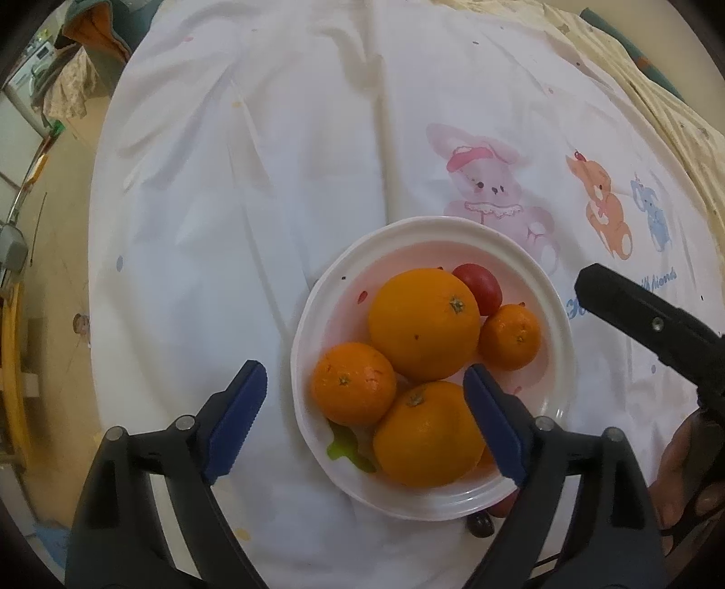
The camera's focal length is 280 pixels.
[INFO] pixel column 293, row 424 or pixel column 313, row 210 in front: pixel column 293, row 424
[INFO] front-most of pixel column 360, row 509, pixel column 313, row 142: pixel column 360, row 509
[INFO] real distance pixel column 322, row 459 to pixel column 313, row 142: 21.2 centimetres
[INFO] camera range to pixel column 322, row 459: 12.8 centimetres
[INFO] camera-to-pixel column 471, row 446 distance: 11.7 centimetres
